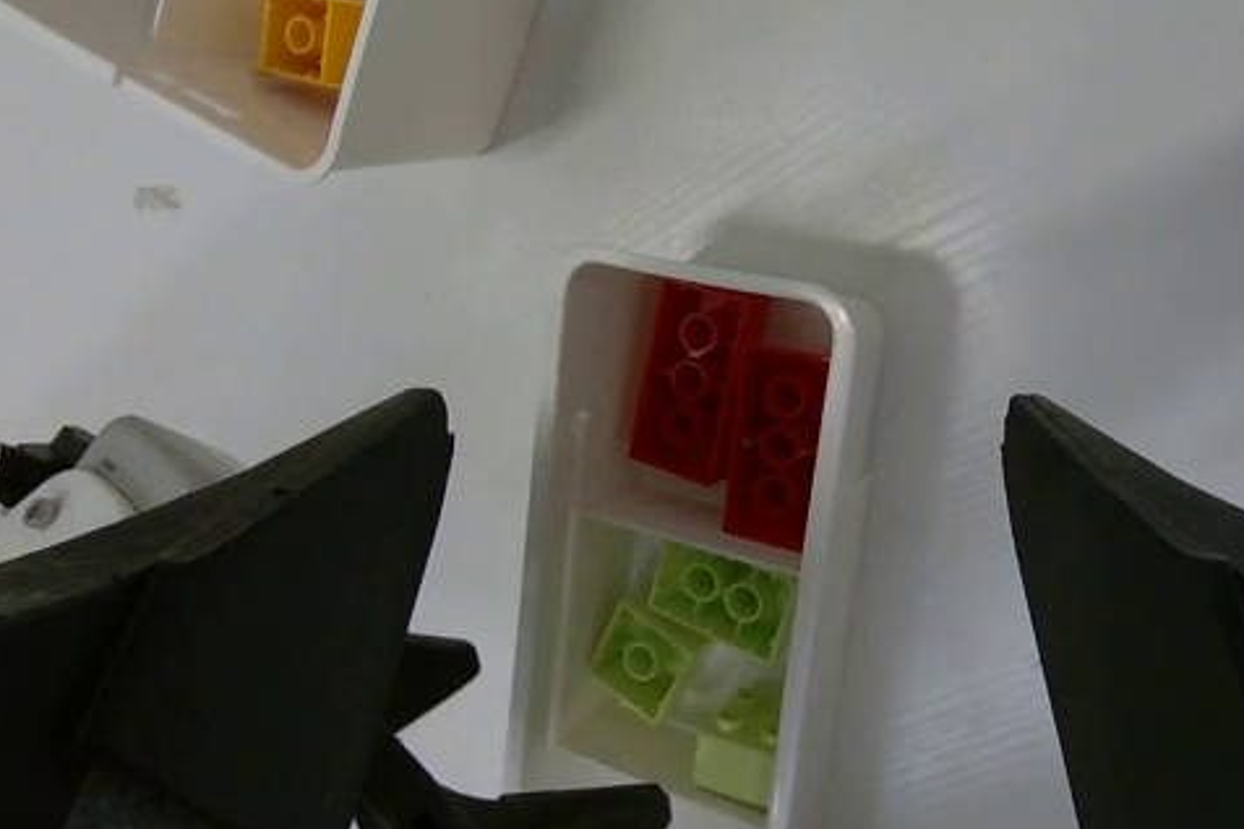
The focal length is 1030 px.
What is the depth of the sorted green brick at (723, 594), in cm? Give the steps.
Actual size ≈ 2.8 cm
Edges: (709, 637), (735, 560)
Apparent size = √((735 - 709)² + (637 - 560)²) = 81 px
Depth = focal length · actual size / apparent size = 1030 · 2.8 / 81 = 35.6 cm
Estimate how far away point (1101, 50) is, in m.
0.303
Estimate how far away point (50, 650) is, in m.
0.067
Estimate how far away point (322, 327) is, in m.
0.430
